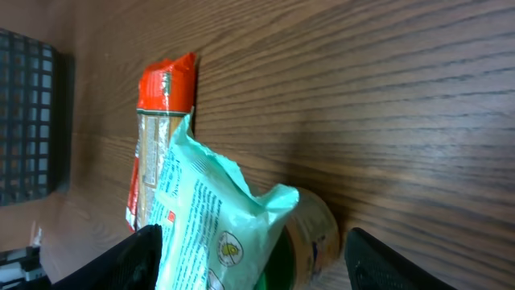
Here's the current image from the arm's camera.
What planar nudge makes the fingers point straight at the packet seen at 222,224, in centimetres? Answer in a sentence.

Slide 1.2 cm to the left and 0.5 cm up.

